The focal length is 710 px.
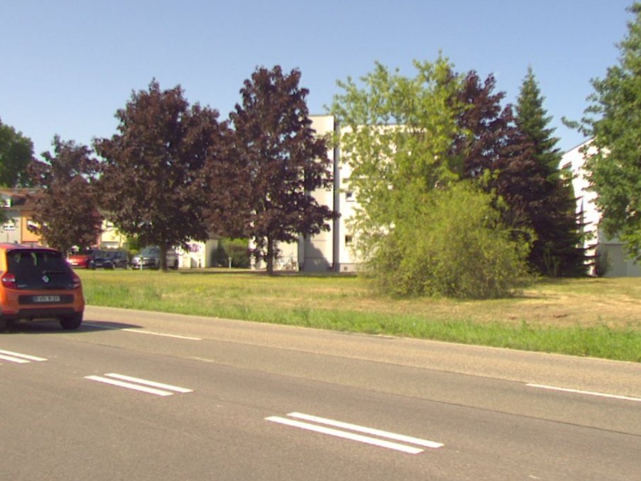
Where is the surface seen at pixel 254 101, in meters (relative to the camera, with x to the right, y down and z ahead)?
(-3.20, -6.59, 34.61)

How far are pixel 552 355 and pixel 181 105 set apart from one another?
3170 cm

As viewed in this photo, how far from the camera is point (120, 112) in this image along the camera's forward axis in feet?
131

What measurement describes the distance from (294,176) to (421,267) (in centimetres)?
1304

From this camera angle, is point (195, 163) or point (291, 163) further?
point (195, 163)

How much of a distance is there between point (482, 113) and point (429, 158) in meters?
10.3

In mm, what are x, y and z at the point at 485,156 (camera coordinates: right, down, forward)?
(9432, -4633, 40479)

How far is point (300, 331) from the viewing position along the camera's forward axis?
45.5 feet

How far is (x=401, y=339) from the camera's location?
1281 cm

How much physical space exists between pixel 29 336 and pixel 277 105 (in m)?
24.6

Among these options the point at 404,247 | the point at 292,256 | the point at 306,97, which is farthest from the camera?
the point at 292,256

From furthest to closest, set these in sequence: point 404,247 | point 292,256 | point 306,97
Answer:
point 292,256
point 306,97
point 404,247

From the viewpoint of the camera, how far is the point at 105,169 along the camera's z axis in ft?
126

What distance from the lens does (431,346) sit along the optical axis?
459 inches

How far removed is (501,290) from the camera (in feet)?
63.8

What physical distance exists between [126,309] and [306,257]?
3474cm

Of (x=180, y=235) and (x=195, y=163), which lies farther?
(x=195, y=163)

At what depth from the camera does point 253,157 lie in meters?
32.2

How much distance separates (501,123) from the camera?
3654 centimetres

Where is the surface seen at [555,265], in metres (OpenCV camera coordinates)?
(12.60, 1.30, 38.15)

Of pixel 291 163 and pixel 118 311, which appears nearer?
pixel 118 311

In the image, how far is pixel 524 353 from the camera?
10.8m

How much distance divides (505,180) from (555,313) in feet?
64.9
